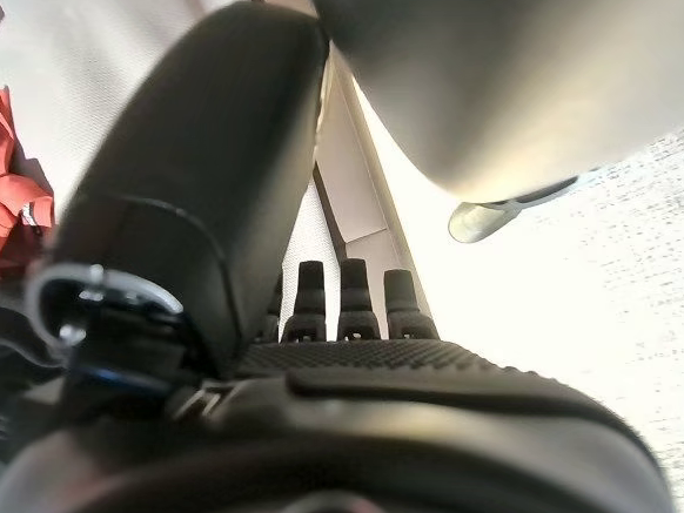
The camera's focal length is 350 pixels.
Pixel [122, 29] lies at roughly 13.3 in from the camera.
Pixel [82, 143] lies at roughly 12.9 in from the camera.
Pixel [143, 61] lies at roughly 13.5 in from the camera.
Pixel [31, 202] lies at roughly 12.5 in from the camera.
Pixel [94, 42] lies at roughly 13.0 in from the camera.
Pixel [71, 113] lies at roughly 12.9 in from the camera.
